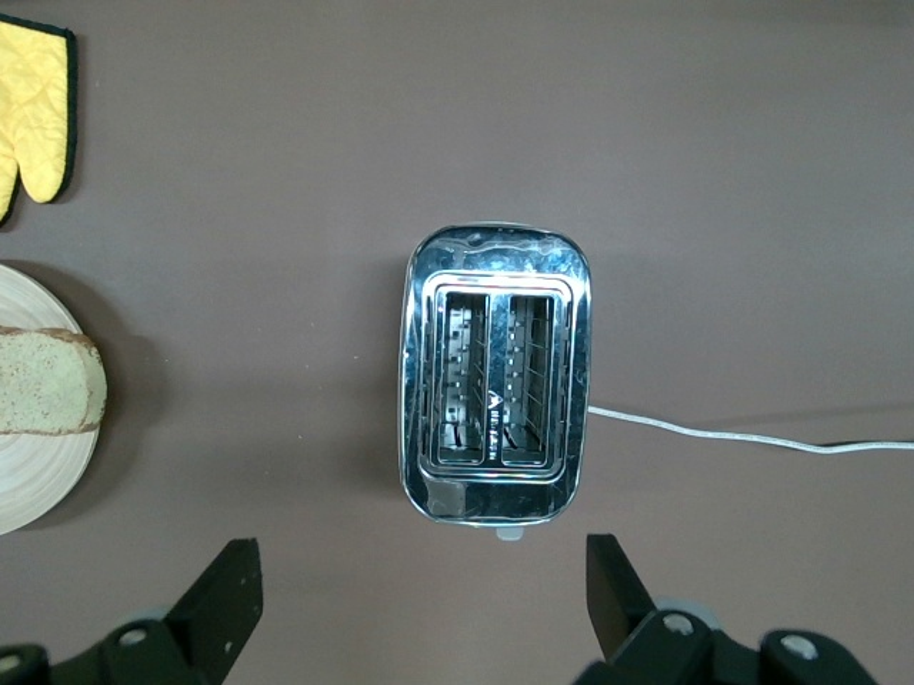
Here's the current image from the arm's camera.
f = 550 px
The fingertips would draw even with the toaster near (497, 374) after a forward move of 29 centimeters.
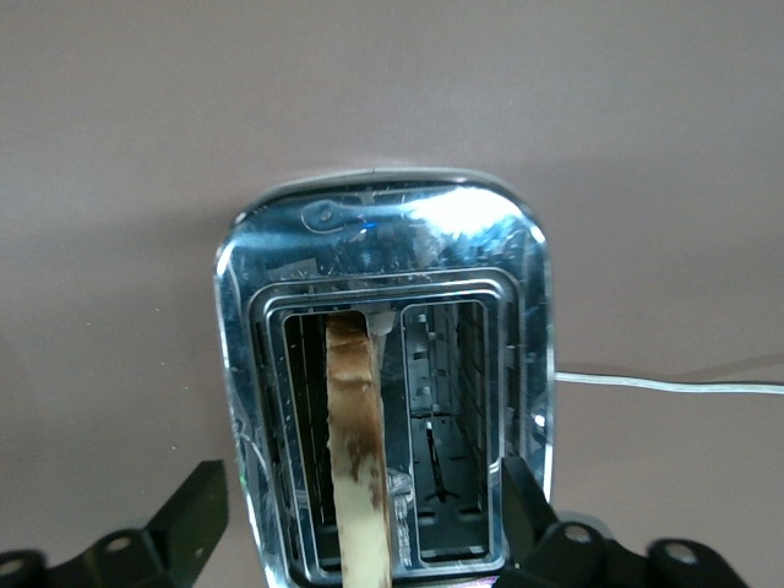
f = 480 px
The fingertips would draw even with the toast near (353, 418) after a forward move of 1 centimeter.
